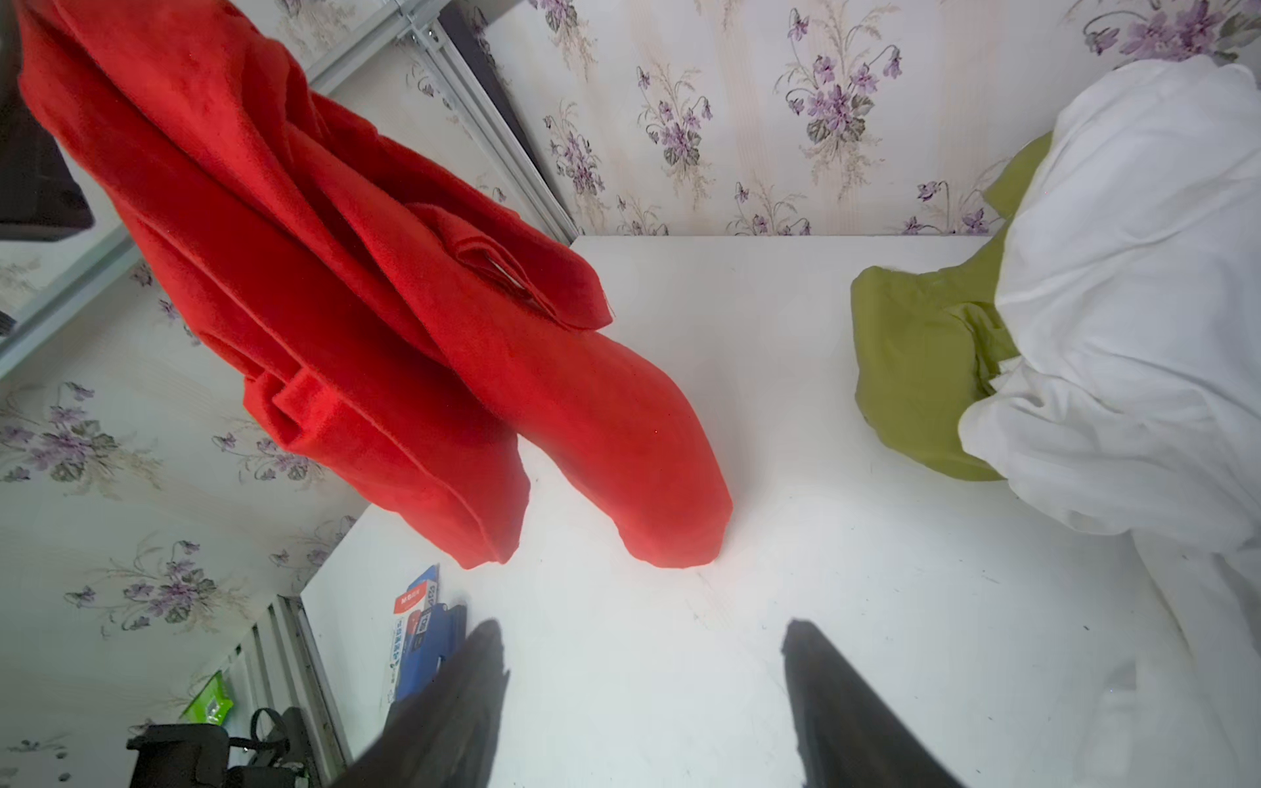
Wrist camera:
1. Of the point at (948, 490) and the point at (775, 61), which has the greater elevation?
point at (775, 61)
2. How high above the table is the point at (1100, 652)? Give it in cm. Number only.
0.0
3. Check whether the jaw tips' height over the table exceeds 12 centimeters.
Yep
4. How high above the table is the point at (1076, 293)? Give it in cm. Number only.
9.3
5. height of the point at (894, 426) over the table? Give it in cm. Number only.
2.9
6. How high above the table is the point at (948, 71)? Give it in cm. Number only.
12.0
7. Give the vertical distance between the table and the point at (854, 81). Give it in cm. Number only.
13.0
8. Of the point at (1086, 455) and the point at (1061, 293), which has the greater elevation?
point at (1061, 293)
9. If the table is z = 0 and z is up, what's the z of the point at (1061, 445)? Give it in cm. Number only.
6.1
